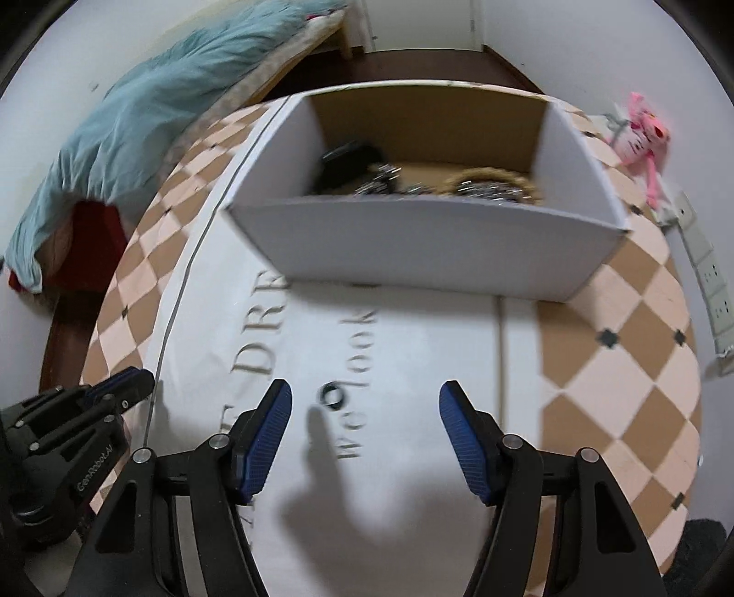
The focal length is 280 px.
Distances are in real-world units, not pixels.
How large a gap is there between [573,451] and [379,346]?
0.12 metres

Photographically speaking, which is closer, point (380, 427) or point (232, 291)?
point (380, 427)

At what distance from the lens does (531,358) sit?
130 mm

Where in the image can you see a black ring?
[333,396]

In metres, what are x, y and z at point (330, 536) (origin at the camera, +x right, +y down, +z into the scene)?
(-0.018, 0.114, 0.110)

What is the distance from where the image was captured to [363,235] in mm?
119

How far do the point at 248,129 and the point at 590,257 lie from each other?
378 millimetres

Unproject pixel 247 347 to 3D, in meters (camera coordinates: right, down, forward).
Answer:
(-0.072, 0.021, 0.161)

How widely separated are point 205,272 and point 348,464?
0.17m

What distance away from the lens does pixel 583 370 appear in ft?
0.39

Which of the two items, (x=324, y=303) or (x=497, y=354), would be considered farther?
(x=324, y=303)

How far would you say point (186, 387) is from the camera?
156 millimetres

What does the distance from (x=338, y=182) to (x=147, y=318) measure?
0.634 ft

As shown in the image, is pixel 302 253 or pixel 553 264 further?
pixel 302 253

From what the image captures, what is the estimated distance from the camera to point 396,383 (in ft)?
0.46

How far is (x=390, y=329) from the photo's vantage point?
15.1 centimetres

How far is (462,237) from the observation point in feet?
0.35

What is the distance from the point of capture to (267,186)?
0.14m

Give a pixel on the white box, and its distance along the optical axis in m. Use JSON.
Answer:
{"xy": [427, 242], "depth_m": 0.116}
